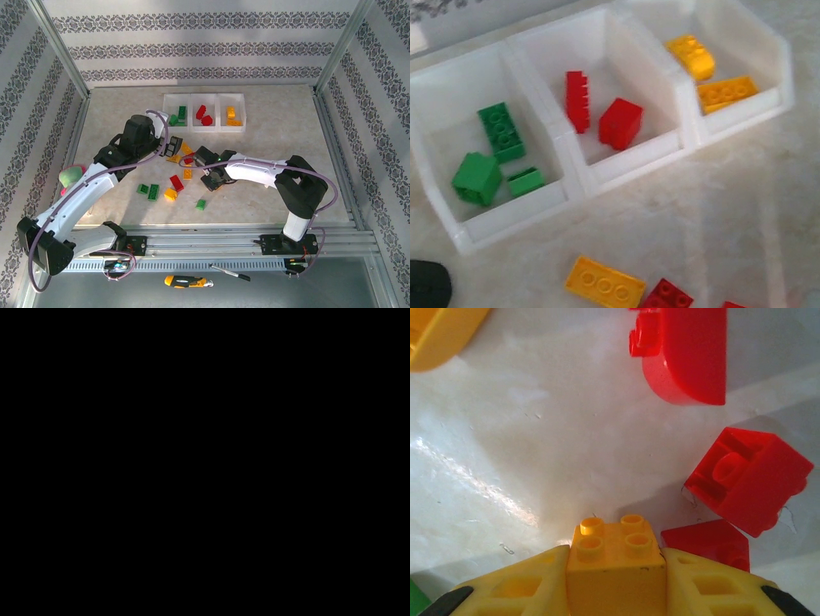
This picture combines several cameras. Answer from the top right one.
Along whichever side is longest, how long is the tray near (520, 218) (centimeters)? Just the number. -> 36.1
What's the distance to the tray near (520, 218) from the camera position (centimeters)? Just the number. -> 35.3
